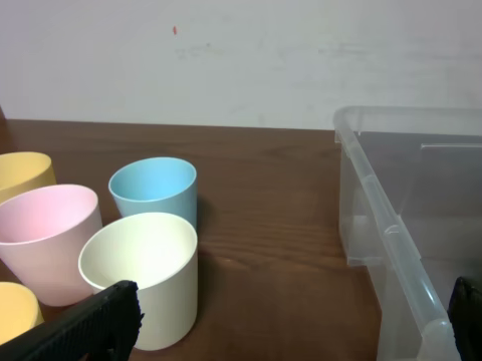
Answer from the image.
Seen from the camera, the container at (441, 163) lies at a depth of 0.349m.
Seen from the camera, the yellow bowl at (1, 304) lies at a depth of 0.200m.
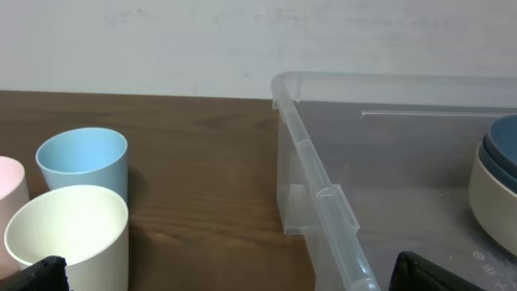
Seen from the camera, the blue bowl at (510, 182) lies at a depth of 0.273m.
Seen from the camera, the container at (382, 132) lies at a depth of 0.348m.
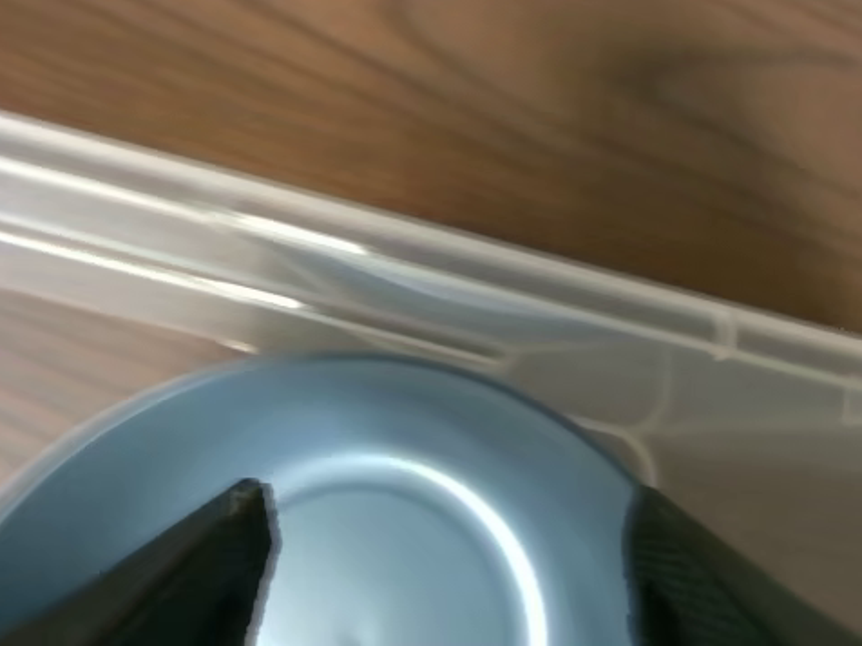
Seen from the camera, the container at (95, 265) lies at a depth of 0.213m.
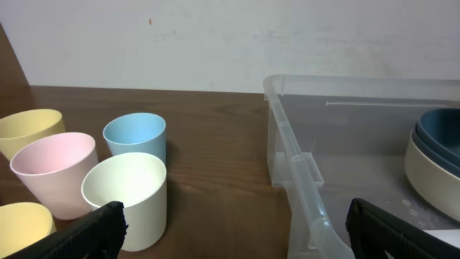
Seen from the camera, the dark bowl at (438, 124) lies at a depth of 0.317m.
